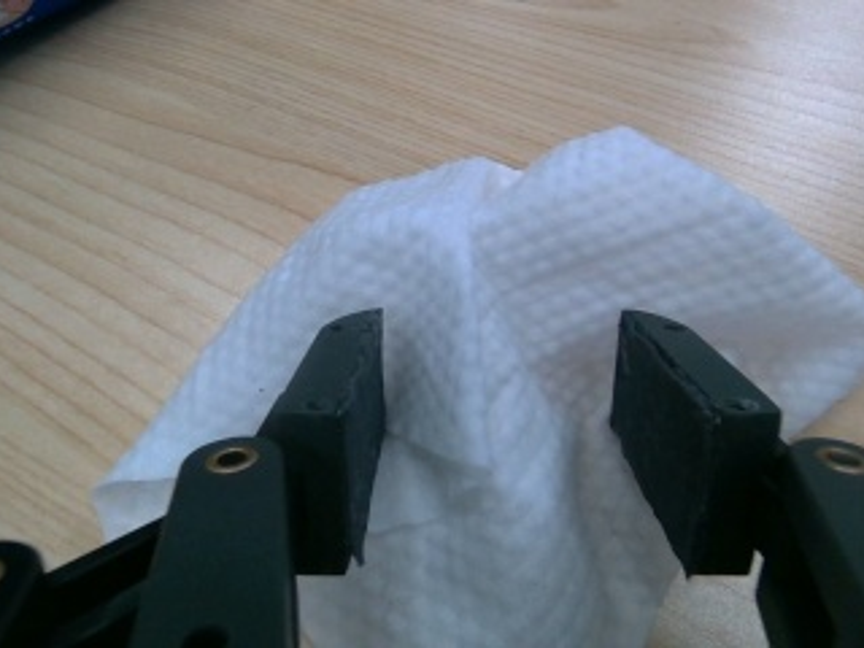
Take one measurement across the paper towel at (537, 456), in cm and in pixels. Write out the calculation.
Physical span ≈ 8.5 cm
Endpoints: (289, 252), (679, 573)
Apparent span = √((679 - 289)² + (573 - 252)²) = 505 px
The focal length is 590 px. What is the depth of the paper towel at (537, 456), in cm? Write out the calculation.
Distance = focal length · physical span / apparent span = 590 · 8.5 / 505 = 9.9 cm
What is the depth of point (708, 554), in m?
0.067
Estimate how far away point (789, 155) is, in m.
0.144
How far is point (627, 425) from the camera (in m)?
0.088
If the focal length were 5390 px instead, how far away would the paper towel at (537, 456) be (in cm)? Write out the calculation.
Distance = focal length · physical span / apparent span = 5390 · 8.5 / 505 = 90.7 cm
